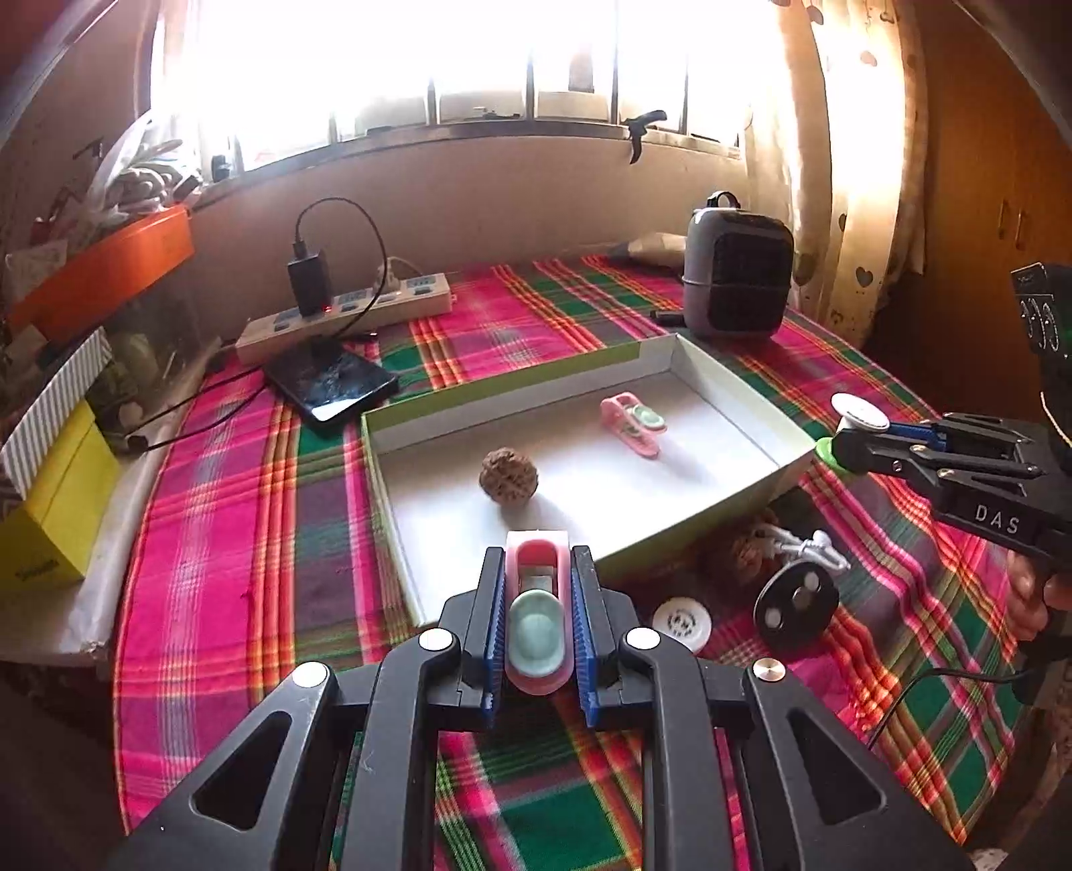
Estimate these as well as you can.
the depth move for the white cap at (679, 618) to reach the pink clip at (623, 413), relative to the camera, is farther
Shifting the pink clip at (623, 413) onto where the walnut at (508, 473) is means going, along the camera's axes, 7.0 cm to the left, 3.6 cm down and 4.4 cm back.
In this photo, the way the walnut must go, left or right, to reach the white cap at (679, 618) is right.
Along the image's vertical axis, the walnut is displaced from the white cap at (679, 618) in this direction: up.
